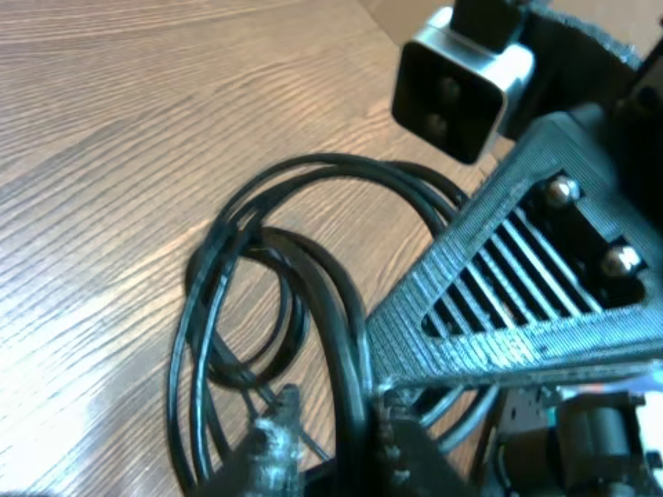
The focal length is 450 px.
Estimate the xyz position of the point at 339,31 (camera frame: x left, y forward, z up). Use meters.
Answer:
(-0.013, 0.737, 0.358)

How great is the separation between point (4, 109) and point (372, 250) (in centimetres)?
36.9

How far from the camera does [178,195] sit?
0.41 meters

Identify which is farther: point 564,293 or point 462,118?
point 462,118

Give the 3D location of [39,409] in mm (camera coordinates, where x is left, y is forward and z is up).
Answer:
(183, 284, -101)

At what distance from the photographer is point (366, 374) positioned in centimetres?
9.7

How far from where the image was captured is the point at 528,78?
0.14 metres

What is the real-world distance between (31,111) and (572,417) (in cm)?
52.2

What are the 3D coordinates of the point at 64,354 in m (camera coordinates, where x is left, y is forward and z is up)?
(0.180, 0.306, -0.071)

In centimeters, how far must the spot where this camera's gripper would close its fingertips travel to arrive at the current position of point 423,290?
3.2

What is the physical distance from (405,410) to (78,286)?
319 millimetres

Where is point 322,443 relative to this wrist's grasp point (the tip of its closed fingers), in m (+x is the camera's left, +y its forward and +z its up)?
(0.009, 0.287, -0.133)

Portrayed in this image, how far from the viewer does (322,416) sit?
394mm

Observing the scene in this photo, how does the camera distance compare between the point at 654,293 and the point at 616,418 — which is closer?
the point at 654,293

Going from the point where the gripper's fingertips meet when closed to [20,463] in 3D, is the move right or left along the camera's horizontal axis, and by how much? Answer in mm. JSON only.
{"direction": "left", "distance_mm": 185}

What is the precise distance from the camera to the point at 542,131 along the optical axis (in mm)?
110

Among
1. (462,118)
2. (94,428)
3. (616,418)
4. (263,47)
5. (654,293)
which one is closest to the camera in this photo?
(654,293)

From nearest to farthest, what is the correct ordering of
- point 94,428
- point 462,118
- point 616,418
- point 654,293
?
point 654,293 < point 462,118 < point 94,428 < point 616,418

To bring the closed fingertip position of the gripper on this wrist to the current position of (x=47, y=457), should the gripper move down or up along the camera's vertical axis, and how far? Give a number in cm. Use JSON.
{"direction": "down", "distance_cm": 9.3}

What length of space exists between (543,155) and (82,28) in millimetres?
484

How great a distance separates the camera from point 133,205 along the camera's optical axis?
385 mm

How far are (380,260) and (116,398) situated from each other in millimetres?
315

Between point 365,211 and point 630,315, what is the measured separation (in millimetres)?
470

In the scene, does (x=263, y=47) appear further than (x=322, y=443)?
Yes

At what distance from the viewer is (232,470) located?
6.1 centimetres

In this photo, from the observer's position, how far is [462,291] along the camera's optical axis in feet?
0.34

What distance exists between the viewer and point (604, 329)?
93mm
